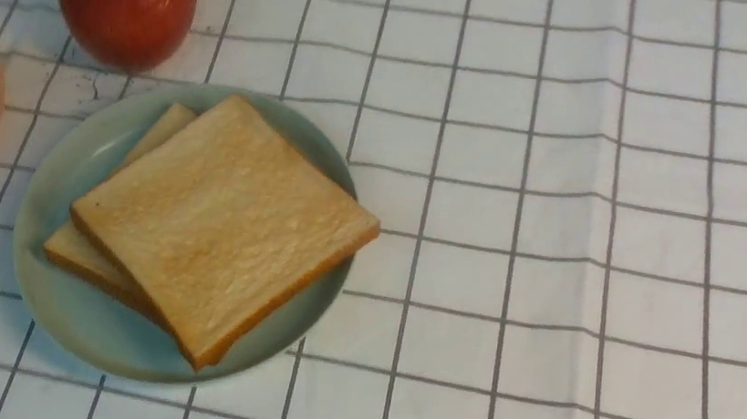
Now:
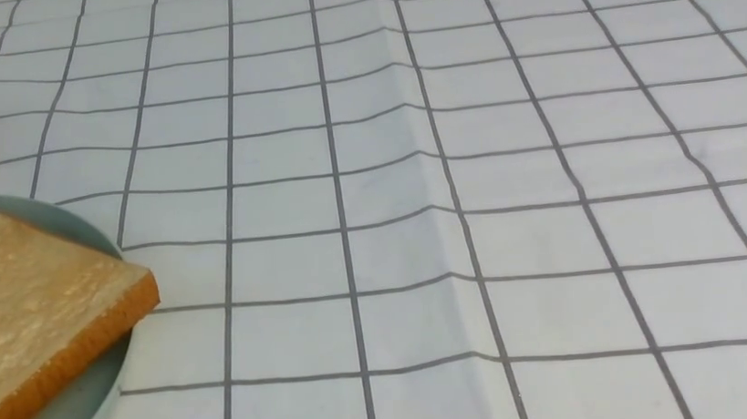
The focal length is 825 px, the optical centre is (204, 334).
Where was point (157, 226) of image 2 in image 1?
[379, 148]
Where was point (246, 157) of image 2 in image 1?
[463, 92]
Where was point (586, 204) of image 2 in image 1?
[709, 222]
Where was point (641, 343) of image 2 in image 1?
[698, 349]
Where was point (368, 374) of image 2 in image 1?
[505, 322]
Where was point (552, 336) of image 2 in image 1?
[641, 328]
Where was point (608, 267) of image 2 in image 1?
[702, 282]
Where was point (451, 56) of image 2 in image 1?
[664, 31]
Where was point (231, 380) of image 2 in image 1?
[409, 300]
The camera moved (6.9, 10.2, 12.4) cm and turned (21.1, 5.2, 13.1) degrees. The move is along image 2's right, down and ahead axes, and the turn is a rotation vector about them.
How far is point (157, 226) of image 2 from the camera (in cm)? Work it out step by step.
Match in image 1: (379, 148)
Lens distortion: small
With the camera's turn undone = (379, 148) rotated by (-21.1, -5.2, -13.1) degrees = (288, 428)
Parallax in y = 428 − 226 = 202 px
Pixels from centre = 428 − 334 = 94 px
Depth = (focal length × move down − pixels from centre × move ahead) / parallax = (825 × 10.2 − 94 × 12.4) / 202 = (8415 − 1165.6) / 202 = 7249.4 / 202 = 35.9 cm
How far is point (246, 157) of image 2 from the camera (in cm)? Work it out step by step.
Match in image 1: (463, 92)
Lens distortion: small
With the camera's turn undone = (463, 92) rotated by (-21.1, -5.2, -13.1) degrees = (349, 362)
Parallax in y = 362 − 157 = 205 px
Pixels from centre = 362 − 334 = 28 px
Depth = (focal length × move down − pixels from centre × move ahead) / parallax = (825 × 10.2 − 28 × 12.4) / 205 = (8415 − 347.2) / 205 = 8067.8 / 205 = 39.4 cm
